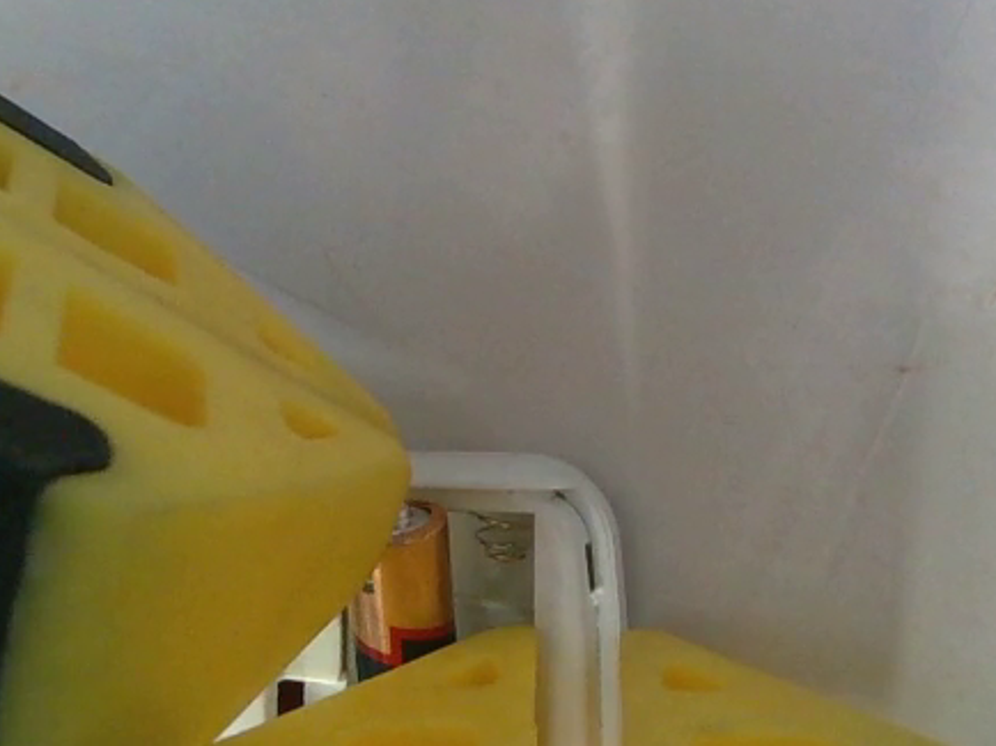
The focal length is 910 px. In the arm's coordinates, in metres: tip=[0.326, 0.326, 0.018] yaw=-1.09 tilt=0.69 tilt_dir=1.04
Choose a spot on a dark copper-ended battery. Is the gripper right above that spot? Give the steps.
Dark copper-ended battery: at (405, 602)
Spot straight below the gripper: (584, 673)
Gap right in the picture ≈ -0.012 m
Gap up in the picture ≈ 0.009 m
Picture right, in the arm's axes = (cos(yaw), sin(yaw)) = (cos(-1.09), sin(-1.09)) = (0.462, -0.887)
Picture up, in the arm's axes = (-sin(yaw), cos(yaw)) = (0.887, 0.462)
Move = gap right × picture right + gap up × picture up = -0.012 × (0.462, -0.887) + 0.009 × (0.887, 0.462) = (0.002, 0.015) m
Target = tip + move = (0.326, 0.326) + (0.002, 0.015) = (0.328, 0.341) m
Distance to move = √(0.002² + 0.015²) = 0.015 m
Lined up (within 0.02 m)? 0.015 < 0.02, so yes
